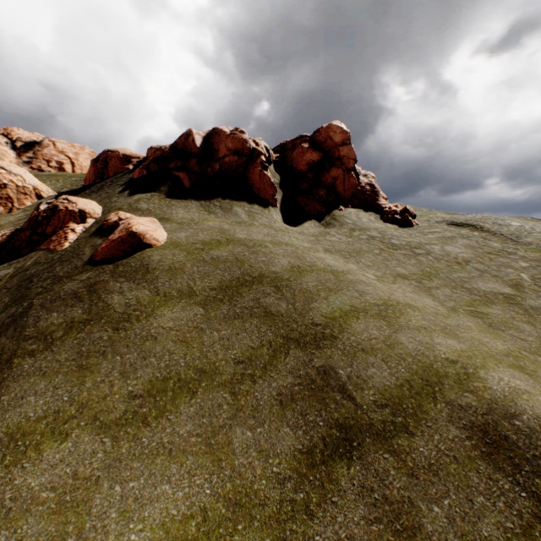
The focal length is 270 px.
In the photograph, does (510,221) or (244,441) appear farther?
(510,221)

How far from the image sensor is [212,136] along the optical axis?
21688 millimetres

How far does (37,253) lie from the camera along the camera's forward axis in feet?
47.4

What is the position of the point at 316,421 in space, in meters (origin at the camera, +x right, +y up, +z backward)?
(1.22, -3.98, -7.14)

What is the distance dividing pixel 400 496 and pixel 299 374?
3.52 meters

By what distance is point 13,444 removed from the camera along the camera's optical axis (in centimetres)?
626

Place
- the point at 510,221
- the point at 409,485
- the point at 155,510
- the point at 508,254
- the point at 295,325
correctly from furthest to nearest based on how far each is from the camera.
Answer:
the point at 510,221 > the point at 508,254 > the point at 295,325 > the point at 409,485 > the point at 155,510

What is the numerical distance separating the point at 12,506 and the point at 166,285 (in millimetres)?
6847

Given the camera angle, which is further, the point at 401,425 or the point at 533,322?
the point at 533,322

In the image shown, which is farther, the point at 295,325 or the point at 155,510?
the point at 295,325

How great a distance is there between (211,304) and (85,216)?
1129 cm

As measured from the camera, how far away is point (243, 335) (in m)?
9.51

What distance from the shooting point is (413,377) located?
26.3 feet

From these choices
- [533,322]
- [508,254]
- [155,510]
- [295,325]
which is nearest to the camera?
[155,510]

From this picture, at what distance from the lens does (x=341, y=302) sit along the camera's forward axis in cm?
1070

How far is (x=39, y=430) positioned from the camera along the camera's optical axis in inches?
259

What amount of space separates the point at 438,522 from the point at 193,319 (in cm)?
820

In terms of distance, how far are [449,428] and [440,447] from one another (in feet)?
2.00

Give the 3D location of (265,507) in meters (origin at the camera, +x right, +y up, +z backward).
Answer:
(-0.10, -5.07, -5.79)

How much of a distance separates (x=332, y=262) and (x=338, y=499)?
9858 millimetres

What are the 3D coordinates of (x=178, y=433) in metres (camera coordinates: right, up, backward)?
(-2.33, -4.14, -6.88)

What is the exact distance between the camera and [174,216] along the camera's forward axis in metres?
16.1

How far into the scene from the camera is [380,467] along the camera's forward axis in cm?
621
